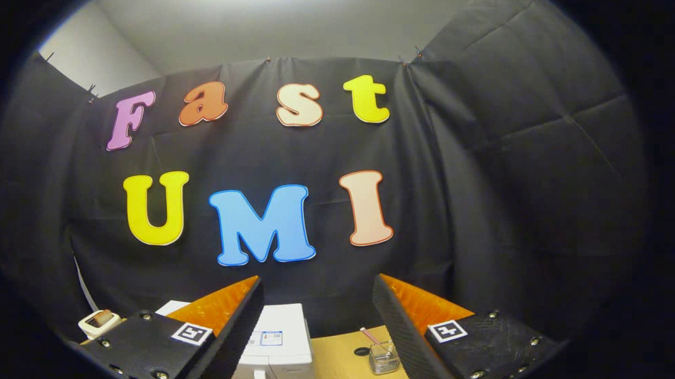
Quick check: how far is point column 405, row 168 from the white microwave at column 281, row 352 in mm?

773 mm

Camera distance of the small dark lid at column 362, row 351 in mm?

540 mm

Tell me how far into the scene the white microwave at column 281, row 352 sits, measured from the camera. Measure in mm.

292 mm

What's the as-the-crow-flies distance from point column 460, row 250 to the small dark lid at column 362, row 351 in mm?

519 mm

